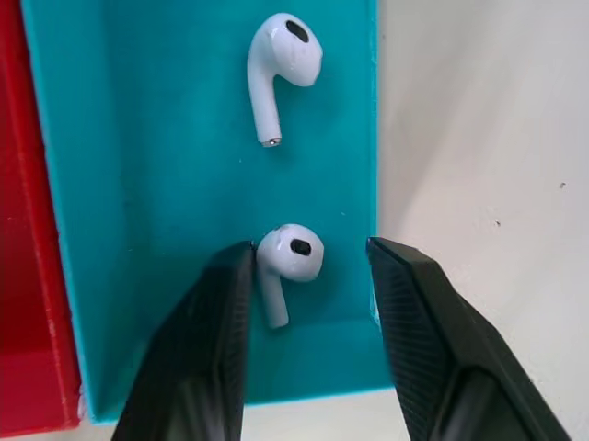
Could you tell me how far apart the earbud at x=286, y=257 and the surface at x=284, y=149 really are? I need it in inches.
Answer: ~1.4 inches.
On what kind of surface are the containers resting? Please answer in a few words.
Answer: A plain, light-coloured surface.
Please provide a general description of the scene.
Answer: Two white wireless earbuds lie inside a teal, box-like container on a pale surface. Part of a red container is visible along the left side. Two dark gripper fingers extend into view from the bottom, on either side of the lower earbud.
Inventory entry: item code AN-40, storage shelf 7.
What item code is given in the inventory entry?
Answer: The item code given in the entry is AN-40.
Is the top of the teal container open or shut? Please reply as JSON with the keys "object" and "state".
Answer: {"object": "teal container", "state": "open"}
